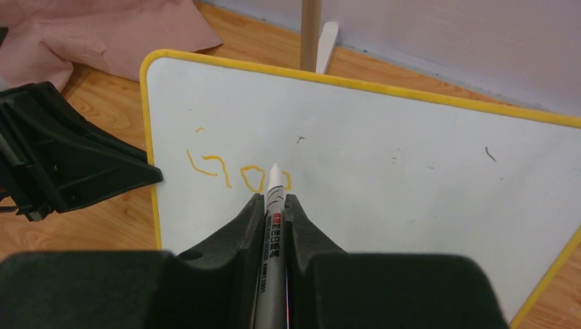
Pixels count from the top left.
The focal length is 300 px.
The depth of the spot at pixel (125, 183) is 26.3 cm.
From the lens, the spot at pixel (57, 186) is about 23.7 cm away.
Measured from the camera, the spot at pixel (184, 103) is 24.0 cm away.
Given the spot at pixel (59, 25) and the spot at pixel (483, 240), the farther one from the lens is the spot at pixel (59, 25).
